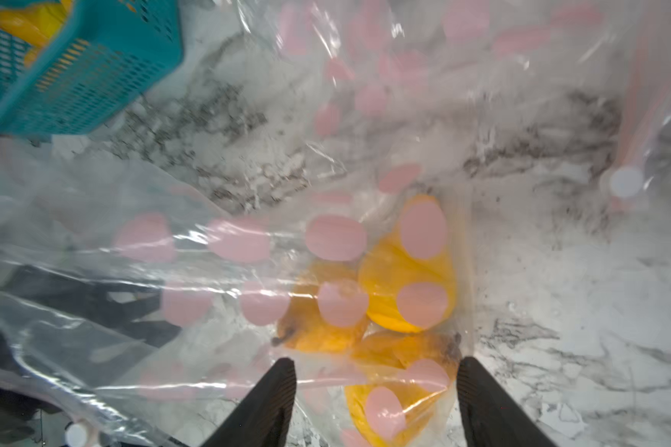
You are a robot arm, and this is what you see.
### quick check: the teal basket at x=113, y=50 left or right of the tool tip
left

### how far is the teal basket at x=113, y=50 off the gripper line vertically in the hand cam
up by 12.3 centimetres

